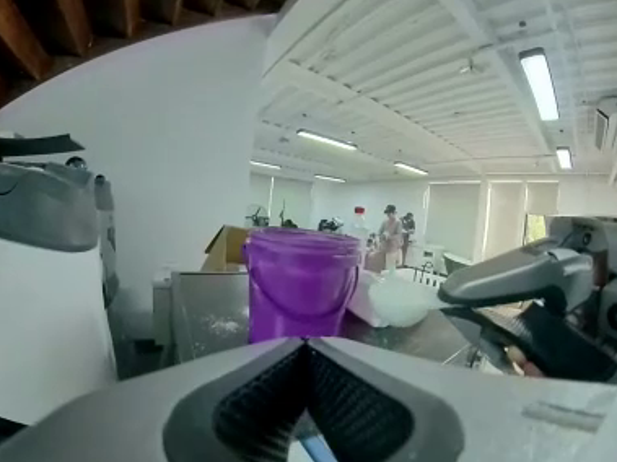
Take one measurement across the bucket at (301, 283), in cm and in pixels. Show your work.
Real span ≈ 13.7 cm
Edges: (249, 285), (355, 285)
Span in pixels = 355 - 249 = 106 px
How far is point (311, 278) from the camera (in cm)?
28.1
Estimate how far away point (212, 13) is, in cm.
123.1
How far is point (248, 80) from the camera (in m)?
1.581
